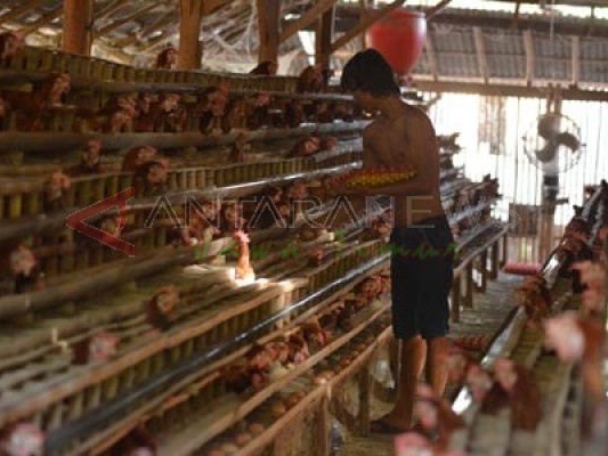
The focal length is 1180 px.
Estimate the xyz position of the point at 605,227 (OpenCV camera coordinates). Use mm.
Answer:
(2055, -4, 8048)

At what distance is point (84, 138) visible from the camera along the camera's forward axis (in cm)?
605

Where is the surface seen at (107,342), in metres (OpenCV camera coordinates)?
(-0.79, 0.46, 4.76)

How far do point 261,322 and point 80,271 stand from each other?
1.47 m

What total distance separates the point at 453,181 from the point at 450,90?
23.3 ft

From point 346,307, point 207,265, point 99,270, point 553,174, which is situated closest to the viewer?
point 99,270

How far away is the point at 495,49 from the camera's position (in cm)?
2242

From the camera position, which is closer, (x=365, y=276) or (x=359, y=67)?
(x=359, y=67)

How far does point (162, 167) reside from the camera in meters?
6.13

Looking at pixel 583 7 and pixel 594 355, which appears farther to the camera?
pixel 583 7

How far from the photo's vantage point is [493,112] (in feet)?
74.6

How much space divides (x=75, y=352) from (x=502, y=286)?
14.0 m

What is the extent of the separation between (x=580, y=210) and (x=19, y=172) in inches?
273

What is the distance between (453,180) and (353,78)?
28.7ft

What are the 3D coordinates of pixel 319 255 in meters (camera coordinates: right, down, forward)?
(0.11, 0.20, 8.35)

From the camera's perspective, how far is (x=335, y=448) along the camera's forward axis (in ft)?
27.3

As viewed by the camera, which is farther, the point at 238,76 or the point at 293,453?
the point at 238,76

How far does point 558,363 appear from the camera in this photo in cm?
488

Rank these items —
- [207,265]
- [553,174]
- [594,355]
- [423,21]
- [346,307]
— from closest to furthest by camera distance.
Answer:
1. [594,355]
2. [207,265]
3. [346,307]
4. [423,21]
5. [553,174]

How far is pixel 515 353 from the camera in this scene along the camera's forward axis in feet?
17.0

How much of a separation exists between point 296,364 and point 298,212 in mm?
2108

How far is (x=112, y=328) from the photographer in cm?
525

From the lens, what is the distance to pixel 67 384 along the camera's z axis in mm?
4329
